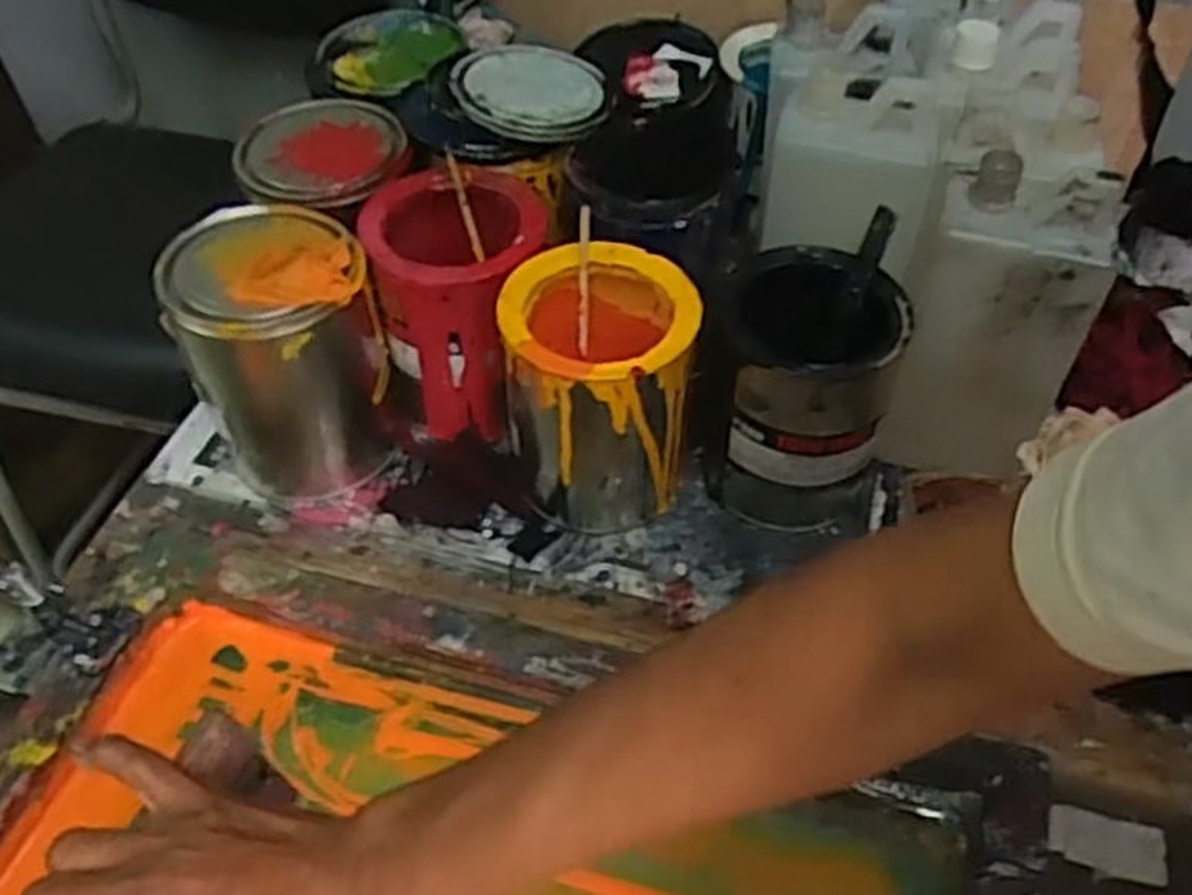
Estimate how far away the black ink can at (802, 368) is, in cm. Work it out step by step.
Endpoints: (822, 247), (806, 529)
Physical span ≈ 17.4 cm
Span in the image = √((822 − 806)² + (529 − 247)²) = 282 px
Focal length ≈ 1010 px
Depth = focal length × physical span / span in the image = 1010 × 17.4 / 282 = 62.3 cm
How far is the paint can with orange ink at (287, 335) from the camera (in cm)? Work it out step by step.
Endpoints: (276, 205), (276, 503)
Physical span ≈ 18.2 cm
Span in the image = 503 − 205 = 298 px
Depth = focal length × physical span / span in the image = 1010 × 18.2 / 298 = 61.7 cm
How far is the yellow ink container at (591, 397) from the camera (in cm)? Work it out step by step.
Endpoints: (598, 241), (598, 533)
Physical span ≈ 17.7 cm
Span in the image = 533 − 241 = 292 px
Depth = focal length × physical span / span in the image = 1010 × 17.7 / 292 = 61.2 cm
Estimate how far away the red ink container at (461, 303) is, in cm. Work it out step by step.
Endpoints: (445, 168), (445, 440)
Physical span ≈ 17.6 cm
Span in the image = 440 − 168 = 272 px
Depth = focal length × physical span / span in the image = 1010 × 17.6 / 272 = 65.4 cm
